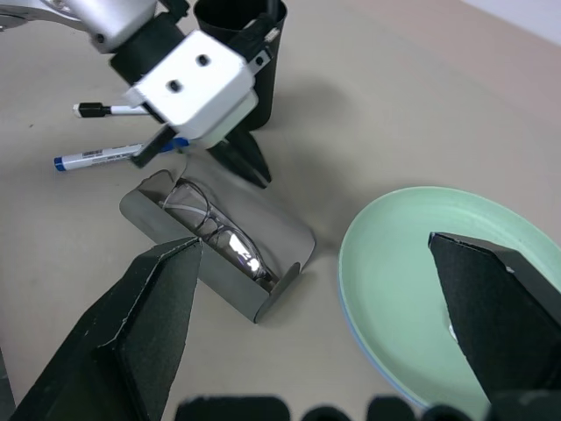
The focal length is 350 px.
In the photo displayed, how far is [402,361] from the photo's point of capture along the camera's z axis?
22.9cm

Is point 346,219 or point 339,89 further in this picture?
point 339,89

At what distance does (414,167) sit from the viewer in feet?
1.129

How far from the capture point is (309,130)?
1.197 ft

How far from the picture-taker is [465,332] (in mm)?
85

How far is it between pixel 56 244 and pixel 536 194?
43.2 cm

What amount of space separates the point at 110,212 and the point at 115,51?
0.138m

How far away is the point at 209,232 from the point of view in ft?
0.910

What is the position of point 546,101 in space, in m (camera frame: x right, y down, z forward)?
(0.328, -0.132, 0.414)

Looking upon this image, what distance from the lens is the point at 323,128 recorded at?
36.8 cm

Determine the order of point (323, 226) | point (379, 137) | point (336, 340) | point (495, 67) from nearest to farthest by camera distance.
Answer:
point (336, 340), point (323, 226), point (379, 137), point (495, 67)

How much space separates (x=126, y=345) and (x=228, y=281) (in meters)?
0.191

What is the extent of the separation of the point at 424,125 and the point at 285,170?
0.564 ft

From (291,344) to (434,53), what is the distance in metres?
0.428

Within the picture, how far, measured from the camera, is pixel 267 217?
0.294 meters

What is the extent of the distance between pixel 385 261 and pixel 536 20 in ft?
1.608

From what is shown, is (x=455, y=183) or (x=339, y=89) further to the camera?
(x=339, y=89)

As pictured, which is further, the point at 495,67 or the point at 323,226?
the point at 495,67

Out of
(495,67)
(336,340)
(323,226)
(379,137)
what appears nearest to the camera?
(336,340)

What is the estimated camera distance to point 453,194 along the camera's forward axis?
301mm

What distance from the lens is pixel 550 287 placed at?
68mm

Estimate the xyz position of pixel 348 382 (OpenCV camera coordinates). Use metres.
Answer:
(0.047, 0.112, 0.222)

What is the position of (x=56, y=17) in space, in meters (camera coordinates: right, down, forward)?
(-0.117, -0.103, 0.183)
